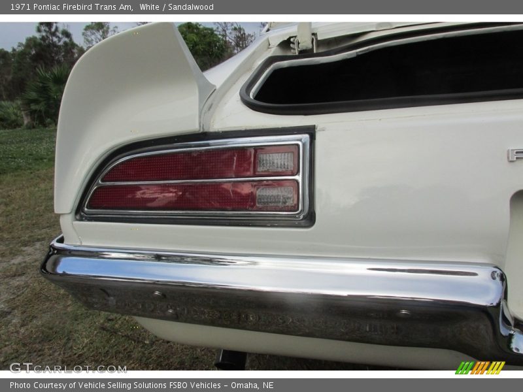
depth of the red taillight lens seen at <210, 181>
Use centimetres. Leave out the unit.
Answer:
86.6
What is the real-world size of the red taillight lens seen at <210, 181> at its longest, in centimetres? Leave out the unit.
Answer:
39.0
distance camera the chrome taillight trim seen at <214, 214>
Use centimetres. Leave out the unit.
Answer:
87.5
